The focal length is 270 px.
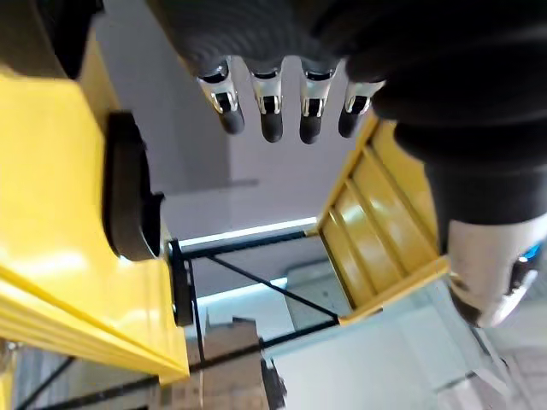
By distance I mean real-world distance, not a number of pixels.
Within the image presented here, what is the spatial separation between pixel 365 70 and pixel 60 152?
0.306m

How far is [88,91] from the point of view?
0.362 metres

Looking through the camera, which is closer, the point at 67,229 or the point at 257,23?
the point at 257,23

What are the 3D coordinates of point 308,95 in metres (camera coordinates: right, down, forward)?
(0.020, -0.084, 0.177)

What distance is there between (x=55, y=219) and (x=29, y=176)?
0.050 m

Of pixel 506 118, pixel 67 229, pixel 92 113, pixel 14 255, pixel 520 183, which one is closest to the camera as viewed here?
pixel 506 118

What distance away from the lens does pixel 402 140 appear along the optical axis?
116mm

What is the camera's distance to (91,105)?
36.6 cm

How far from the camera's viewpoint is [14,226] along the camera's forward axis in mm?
193

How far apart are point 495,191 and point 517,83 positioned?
0.199 feet

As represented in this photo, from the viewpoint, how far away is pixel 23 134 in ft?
0.690

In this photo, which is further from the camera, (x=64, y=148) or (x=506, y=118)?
(x=64, y=148)

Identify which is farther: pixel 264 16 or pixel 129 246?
pixel 129 246

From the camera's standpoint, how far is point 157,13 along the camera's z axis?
86 millimetres

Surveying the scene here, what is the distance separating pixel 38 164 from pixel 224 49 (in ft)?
0.769

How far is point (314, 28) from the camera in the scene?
0.084 m

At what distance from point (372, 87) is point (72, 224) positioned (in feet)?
1.020

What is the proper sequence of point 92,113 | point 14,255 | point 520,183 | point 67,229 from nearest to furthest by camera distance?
point 520,183 → point 14,255 → point 67,229 → point 92,113

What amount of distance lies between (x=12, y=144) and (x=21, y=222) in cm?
5.8

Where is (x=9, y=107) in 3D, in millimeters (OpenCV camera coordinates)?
(-200, -85, 194)

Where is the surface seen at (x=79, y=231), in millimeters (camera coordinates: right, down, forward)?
(-221, 11, 294)

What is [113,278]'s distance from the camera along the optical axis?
1.252 feet

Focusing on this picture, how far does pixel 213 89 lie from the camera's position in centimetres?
13.8
